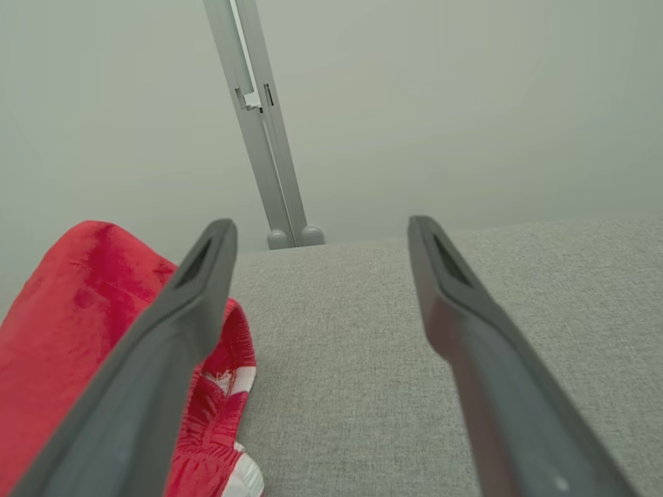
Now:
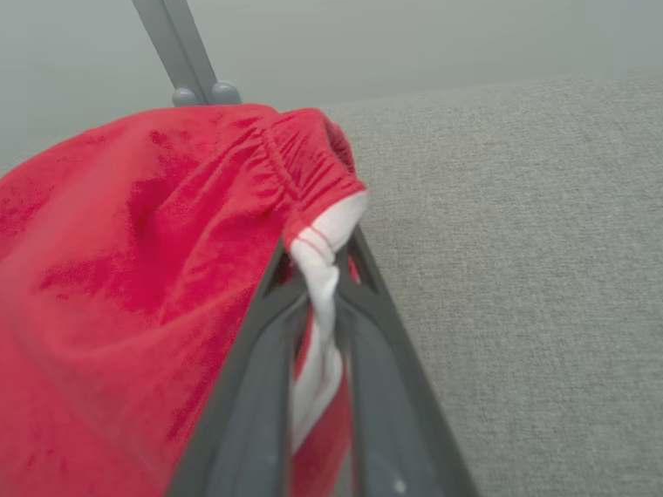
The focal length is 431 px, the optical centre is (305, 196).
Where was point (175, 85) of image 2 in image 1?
[272, 227]
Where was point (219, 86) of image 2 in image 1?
[308, 229]
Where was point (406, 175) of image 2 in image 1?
[507, 275]
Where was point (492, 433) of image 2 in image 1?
[617, 432]
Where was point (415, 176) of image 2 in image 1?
[514, 276]
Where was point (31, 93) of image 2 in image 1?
[148, 231]
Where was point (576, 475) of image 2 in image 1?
out of view
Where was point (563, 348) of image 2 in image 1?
[657, 378]
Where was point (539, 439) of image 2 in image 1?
[653, 434]
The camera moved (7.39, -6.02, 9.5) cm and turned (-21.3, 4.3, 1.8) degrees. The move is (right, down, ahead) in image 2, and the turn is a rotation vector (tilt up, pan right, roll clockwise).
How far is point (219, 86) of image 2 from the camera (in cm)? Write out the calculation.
Same point in image 1: (308, 229)
Lens distortion: small
Corrected for the turn = (308, 229) rotated by (21.3, -4.3, -1.8) degrees = (273, 65)
Shift in x = 273 - 219 = 54 px
Pixels from centre = 273 - 305 = -32 px
Depth = (focal length * move right - pixels from centre * move ahead) / shift = (431 * 7.39 - (-32) * 9.5) / 54 = (3185.09 - (-304)) / 54 = 3489.09 / 54 = 64.6 cm
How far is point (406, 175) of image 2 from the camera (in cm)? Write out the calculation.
Same point in image 1: (507, 275)
Lens distortion: small
Corrected for the turn = (507, 275) rotated by (21.3, -4.3, -1.8) degrees = (469, 107)
Shift in y = 107 - 175 = -68 px
Pixels from centre = 107 - 196 = -89 px
Depth = (focal length * move down - pixels from centre * move ahead) / shift = (431 * (-6.02) - (-89) * 9.5) / (-68) = (-2594.62 - (-845.5)) / (-68) = -1749.12 / (-68) = 25.7 cm
